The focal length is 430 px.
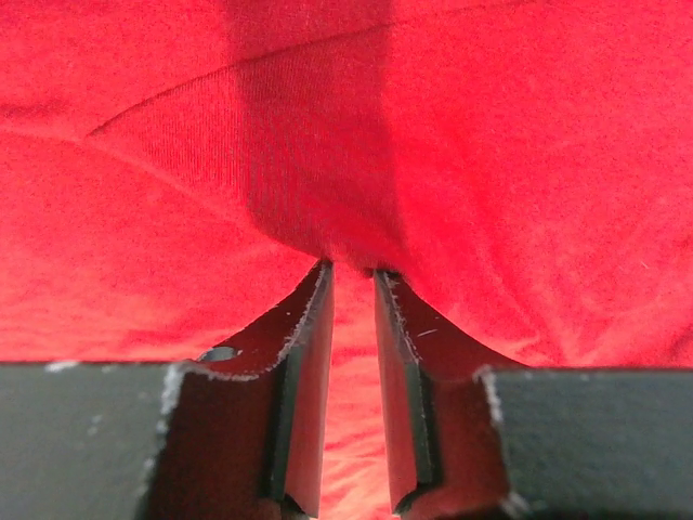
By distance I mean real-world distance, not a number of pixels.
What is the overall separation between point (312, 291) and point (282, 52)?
0.234 feet

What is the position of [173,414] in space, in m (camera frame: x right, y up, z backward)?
(-0.016, -0.013, -0.035)

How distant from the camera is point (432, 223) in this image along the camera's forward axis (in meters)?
0.163

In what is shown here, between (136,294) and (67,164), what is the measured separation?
0.062 metres

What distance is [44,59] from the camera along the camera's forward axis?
0.124 m

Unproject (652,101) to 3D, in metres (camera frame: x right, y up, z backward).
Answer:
(0.094, 0.050, -0.133)

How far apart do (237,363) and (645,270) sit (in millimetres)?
175

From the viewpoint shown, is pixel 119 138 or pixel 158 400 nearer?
pixel 158 400

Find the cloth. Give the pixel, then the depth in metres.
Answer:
(520, 142), 0.147 metres

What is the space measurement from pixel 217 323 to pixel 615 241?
17.5 centimetres

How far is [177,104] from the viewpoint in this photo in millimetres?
131

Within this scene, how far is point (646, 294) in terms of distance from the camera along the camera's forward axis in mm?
185

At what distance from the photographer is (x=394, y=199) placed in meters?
0.155

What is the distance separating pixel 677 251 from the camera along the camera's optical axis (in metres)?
0.170

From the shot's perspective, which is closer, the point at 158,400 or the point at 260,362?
the point at 158,400

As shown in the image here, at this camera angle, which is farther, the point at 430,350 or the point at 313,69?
the point at 313,69

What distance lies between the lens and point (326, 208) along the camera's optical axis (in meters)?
0.153

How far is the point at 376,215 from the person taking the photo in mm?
157
